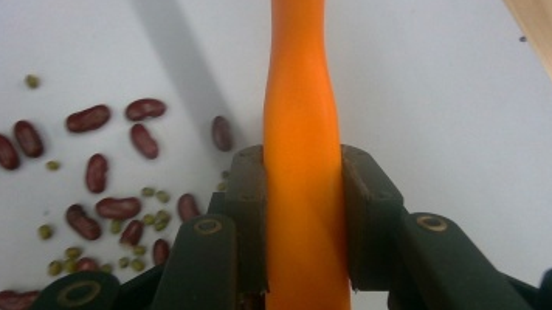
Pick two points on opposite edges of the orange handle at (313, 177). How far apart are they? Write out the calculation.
Real size ≈ 1.8 cm
Endpoints: (267, 179), (340, 177)
Size in pixels = √((340 - 267)² + (179 - 177)²) = 73 px
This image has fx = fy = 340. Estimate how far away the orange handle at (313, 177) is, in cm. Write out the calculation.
Distance from the camera = focal length · real size / size in pixels = 340 · 1.8 / 73 = 8.4 cm
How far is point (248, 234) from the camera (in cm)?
7.6
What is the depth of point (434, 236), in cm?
6.9
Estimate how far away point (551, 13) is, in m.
0.255
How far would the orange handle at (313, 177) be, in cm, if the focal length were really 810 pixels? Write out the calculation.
Distance from the camera = focal length · real size / size in pixels = 810 · 1.8 / 73 = 20.0 cm
